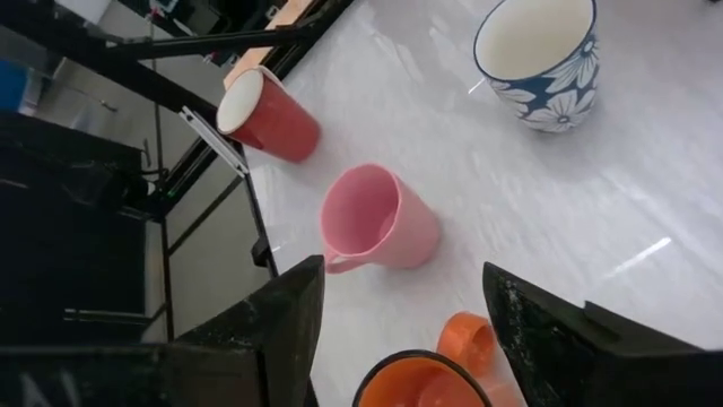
Operator: Find the true width of the pink mug at (398, 239).
a: 10.8 cm
b: 16.3 cm
Robot: a
